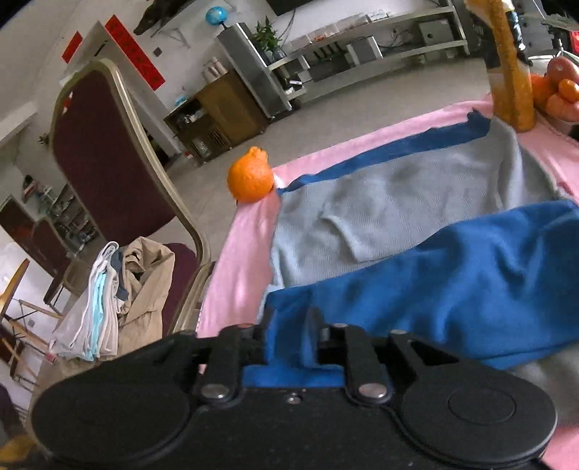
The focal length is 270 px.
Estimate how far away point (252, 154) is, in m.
0.513
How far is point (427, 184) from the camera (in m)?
0.326
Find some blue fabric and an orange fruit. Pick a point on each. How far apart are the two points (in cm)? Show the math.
Blue fabric: at (489, 287), depth ≈ 18.4 cm
Orange fruit: at (250, 176), depth ≈ 49.1 cm
Offset in the image plane ≈ 30.1 cm
Depth offset = 49.1 − 18.4 = 30.7 cm
Straight-line distance = √(offset in the image plane² + depth offset²) = √(30.1² + 30.7²) = 43.0 cm
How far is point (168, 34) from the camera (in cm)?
166.4
